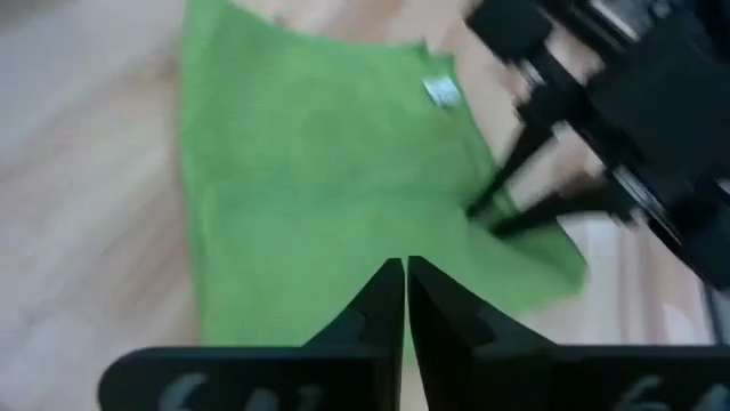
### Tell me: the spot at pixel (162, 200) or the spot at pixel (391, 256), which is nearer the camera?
the spot at pixel (162, 200)

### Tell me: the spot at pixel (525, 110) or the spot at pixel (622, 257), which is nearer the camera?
the spot at pixel (525, 110)

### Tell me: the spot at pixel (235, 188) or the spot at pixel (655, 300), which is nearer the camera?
the spot at pixel (235, 188)

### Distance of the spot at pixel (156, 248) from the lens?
roughly 15.3 centimeters

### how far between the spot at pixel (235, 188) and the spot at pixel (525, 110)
roughly 15.0 centimeters

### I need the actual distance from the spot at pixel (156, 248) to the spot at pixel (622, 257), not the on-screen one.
roughly 33.3 centimeters

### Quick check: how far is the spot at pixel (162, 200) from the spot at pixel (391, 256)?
roughly 11.4 centimeters

